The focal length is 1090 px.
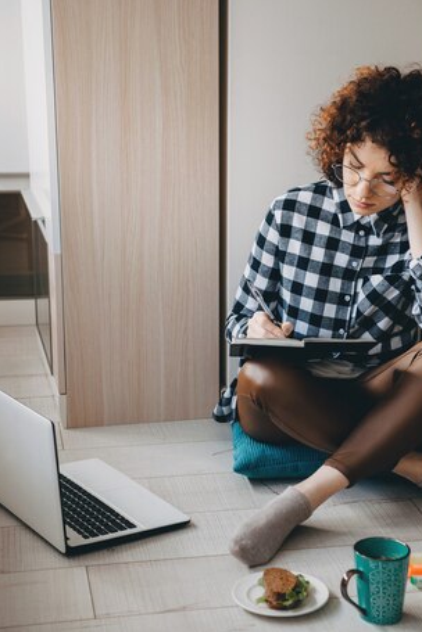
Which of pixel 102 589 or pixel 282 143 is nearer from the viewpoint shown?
pixel 102 589

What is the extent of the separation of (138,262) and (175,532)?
0.88 metres

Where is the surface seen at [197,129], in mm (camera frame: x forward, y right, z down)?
(2961, -36, -507)

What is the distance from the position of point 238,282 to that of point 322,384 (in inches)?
23.2

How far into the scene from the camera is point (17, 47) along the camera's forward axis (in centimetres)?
384

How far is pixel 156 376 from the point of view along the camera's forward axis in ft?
10.2

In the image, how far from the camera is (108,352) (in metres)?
3.05

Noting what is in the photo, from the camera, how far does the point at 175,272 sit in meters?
3.04

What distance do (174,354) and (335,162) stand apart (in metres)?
0.79

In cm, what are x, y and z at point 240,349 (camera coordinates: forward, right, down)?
(252, 7, 8)

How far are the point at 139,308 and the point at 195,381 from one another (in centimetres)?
28

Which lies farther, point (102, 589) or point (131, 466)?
point (131, 466)

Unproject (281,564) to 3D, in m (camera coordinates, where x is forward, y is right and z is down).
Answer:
(2.27, 0.15, 0.52)

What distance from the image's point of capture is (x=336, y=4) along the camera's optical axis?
9.53ft

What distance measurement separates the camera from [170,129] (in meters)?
2.95

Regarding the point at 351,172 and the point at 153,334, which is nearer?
the point at 351,172

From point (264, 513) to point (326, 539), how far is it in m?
0.17

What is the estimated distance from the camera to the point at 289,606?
206 cm

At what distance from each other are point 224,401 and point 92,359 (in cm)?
44

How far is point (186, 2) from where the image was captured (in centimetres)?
287

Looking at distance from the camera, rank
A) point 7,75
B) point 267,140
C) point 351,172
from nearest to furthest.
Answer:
point 351,172
point 267,140
point 7,75

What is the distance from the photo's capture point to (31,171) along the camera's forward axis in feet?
12.4

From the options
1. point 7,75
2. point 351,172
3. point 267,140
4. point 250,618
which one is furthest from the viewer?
point 7,75
